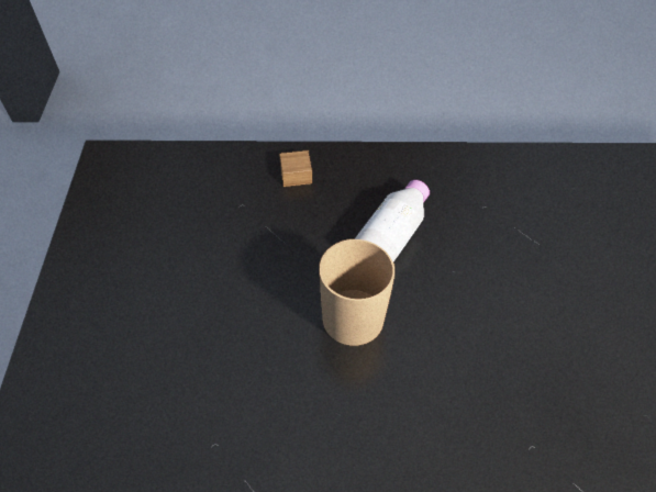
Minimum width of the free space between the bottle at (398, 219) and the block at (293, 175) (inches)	4.4 in
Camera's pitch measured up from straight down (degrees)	37 degrees
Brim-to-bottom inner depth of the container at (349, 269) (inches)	3.6 in
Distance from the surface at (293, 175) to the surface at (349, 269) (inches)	7.5 in
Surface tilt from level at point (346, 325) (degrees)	88 degrees
